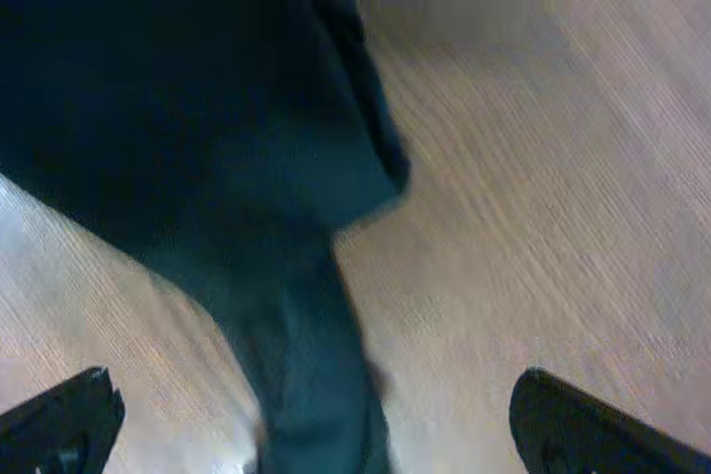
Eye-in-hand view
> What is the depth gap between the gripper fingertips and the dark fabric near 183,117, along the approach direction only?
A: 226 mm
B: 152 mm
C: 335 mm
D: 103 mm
B
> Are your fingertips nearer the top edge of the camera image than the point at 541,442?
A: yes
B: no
A
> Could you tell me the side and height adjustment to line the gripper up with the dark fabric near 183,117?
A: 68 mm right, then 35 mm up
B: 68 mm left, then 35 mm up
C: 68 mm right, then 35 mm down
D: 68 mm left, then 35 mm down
B
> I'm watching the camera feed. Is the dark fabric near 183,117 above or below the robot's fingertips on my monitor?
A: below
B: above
B
